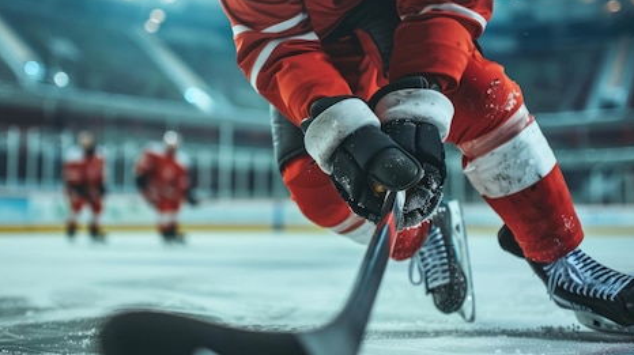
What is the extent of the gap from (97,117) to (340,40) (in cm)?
1083

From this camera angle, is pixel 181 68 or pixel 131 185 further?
pixel 181 68

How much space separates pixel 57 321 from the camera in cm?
143

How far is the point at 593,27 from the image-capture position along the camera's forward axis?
1505cm

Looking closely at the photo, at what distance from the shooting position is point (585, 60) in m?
15.0

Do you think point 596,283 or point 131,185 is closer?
point 596,283

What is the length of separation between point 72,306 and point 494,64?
1186mm

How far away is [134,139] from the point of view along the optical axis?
11.7m

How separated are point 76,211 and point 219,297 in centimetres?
569

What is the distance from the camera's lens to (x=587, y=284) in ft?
4.00

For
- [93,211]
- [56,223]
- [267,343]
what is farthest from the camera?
[56,223]

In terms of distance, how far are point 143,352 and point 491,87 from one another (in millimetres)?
843

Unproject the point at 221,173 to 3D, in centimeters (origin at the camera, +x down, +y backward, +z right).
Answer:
(-7, -1213, -176)

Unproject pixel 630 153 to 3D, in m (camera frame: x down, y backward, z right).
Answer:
(-0.45, -12.16, 5.76)

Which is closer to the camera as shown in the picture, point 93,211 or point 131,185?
point 93,211

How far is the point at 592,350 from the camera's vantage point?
3.55ft

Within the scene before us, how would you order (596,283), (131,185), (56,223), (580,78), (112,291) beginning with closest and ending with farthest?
1. (596,283)
2. (112,291)
3. (56,223)
4. (131,185)
5. (580,78)

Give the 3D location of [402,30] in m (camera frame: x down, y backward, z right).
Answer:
(-0.26, -1.17, 0.15)

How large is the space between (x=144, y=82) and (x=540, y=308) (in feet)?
41.6

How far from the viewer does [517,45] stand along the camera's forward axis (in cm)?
1581

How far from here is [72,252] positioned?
471cm

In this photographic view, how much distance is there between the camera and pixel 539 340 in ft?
3.87

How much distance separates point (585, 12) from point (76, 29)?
36.7ft
